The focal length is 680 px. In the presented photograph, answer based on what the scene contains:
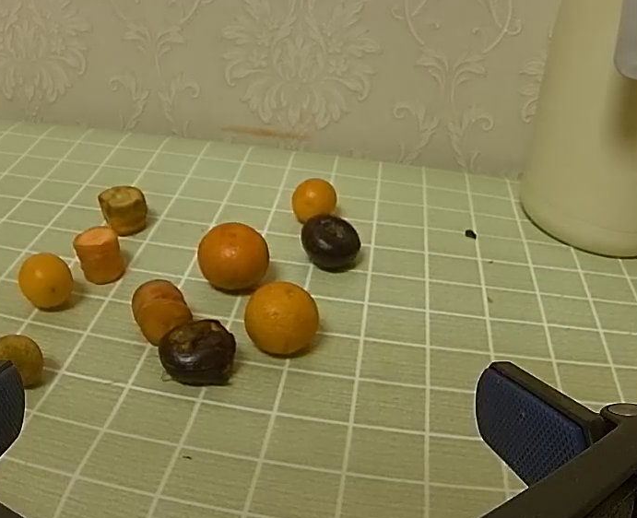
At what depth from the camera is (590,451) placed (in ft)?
0.280

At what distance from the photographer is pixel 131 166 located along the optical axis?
569 mm

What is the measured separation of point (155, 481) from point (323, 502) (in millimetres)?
76

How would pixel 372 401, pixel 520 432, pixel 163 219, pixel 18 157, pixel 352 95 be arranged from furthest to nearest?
1. pixel 352 95
2. pixel 18 157
3. pixel 163 219
4. pixel 372 401
5. pixel 520 432

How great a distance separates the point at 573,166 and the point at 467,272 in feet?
0.378

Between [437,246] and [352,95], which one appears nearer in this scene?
[437,246]

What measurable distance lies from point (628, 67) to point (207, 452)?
0.329 meters

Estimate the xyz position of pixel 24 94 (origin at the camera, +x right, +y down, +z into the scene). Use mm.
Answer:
(-299, -166, 646)

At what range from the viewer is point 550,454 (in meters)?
0.111

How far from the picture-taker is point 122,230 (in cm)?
47.4

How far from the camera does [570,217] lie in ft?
1.649

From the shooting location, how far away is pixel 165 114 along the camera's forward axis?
2.110 feet

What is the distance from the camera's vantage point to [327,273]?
45.8cm

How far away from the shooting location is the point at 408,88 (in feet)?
1.984

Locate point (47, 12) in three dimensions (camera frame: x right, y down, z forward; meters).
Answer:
(-0.260, -0.237, 0.600)

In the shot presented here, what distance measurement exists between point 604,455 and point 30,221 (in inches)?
18.49

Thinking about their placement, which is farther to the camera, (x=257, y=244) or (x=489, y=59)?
(x=489, y=59)

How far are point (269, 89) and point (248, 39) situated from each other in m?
0.051

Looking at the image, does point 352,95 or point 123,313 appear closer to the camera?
point 123,313

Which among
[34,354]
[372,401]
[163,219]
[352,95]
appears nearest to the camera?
[34,354]

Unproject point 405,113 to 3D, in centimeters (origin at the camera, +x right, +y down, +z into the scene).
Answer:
(8.0, -13.1, 61.7)

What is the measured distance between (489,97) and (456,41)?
5.9 cm

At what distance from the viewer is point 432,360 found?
0.389 m
